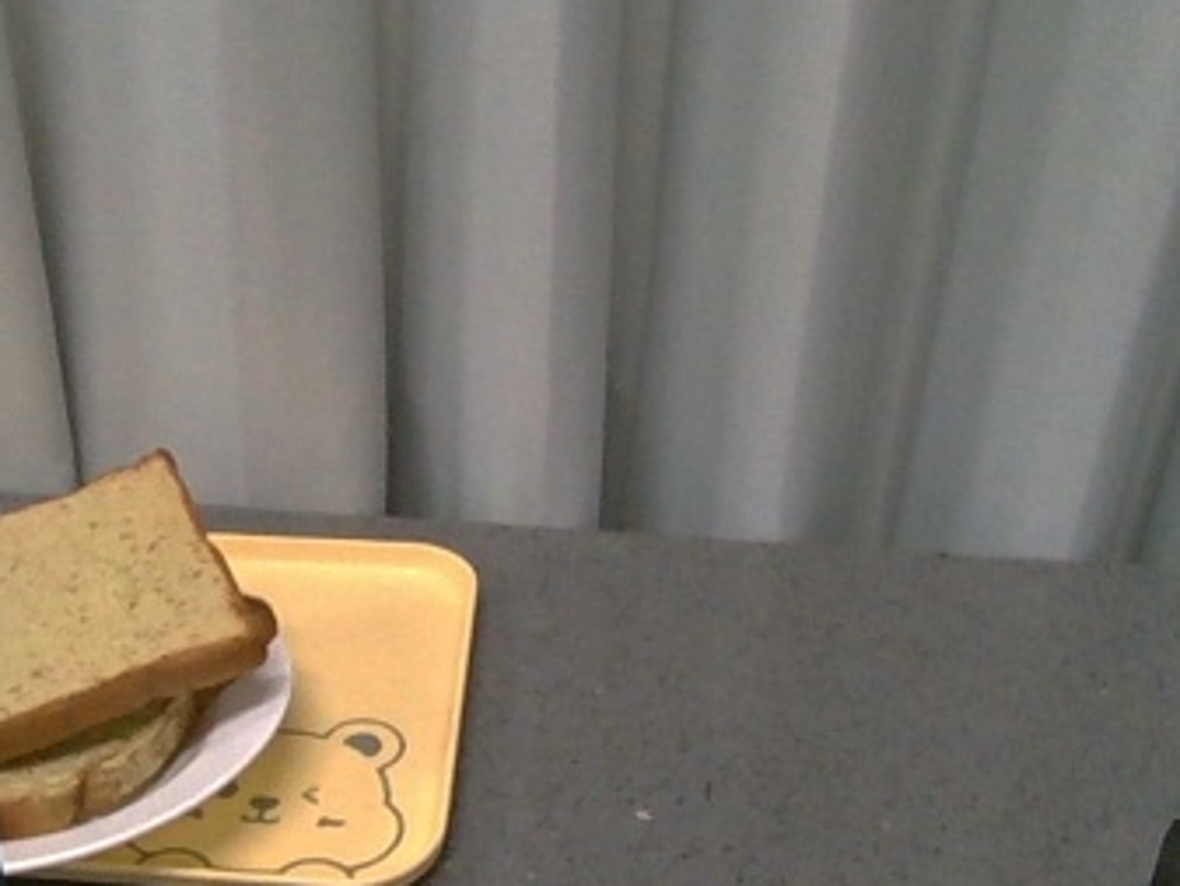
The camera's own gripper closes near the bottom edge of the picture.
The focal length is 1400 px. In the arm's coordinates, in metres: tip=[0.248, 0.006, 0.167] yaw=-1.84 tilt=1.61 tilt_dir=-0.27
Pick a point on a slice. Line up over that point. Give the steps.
Slice: pixel (75, 611)
Going straight down, the gripper lands: below the picture
Error right in the picture ~ -0.142 m
Error up in the picture ~ 0.346 m
Picture right, in the arm's axes = (cos(yaw), sin(yaw)) = (cos(-1.84), sin(-1.84)) = (-0.266, -0.964)
Picture up, in the arm's axes = (-sin(yaw), cos(yaw)) = (0.964, -0.266)
Move = error right * picture right + error up * picture up = -0.142 * (-0.266, -0.964) + 0.346 * (0.964, -0.266) = (0.371, 0.045) m
Goal = tip + move = (0.248, 0.006) + (0.371, 0.045) = (0.619, 0.051) m
Distance to move = sqrt(0.371**2 + 0.045**2) = 0.374 m
Lined up already (within 0.02 m)? 0.374 >= 0.02, so no
